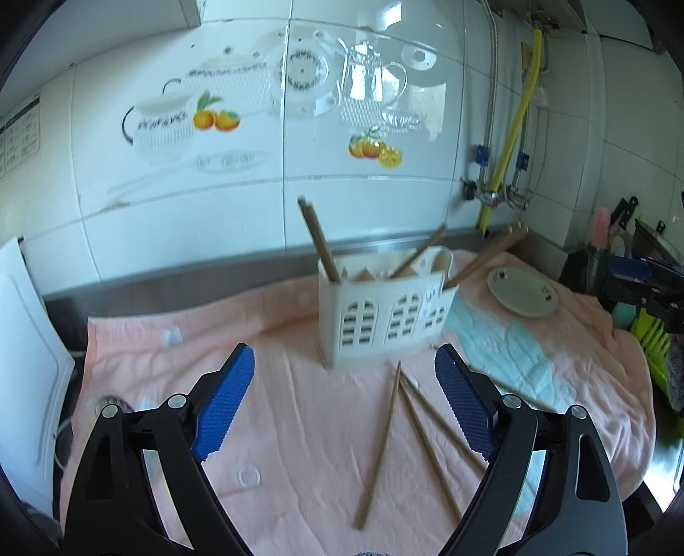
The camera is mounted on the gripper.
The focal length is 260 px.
The spot at (233, 342) vs the spot at (374, 433), which is nearer the lens?
1: the spot at (233, 342)
2: the spot at (374, 433)
=> 2
Is the spot at (152, 152) or is the spot at (265, 245) the farther one from the camera?
1: the spot at (265, 245)
2: the spot at (152, 152)
=> 1
Checking: how far is the spot at (397, 69) from my camera right now?
1: 0.682 m
2: 0.316 m
=> 2
Distance, the spot at (152, 152) to the spot at (125, 355)?
1: 0.096 m
2: 0.306 m
3: 0.054 m
4: 0.172 m
=> 2
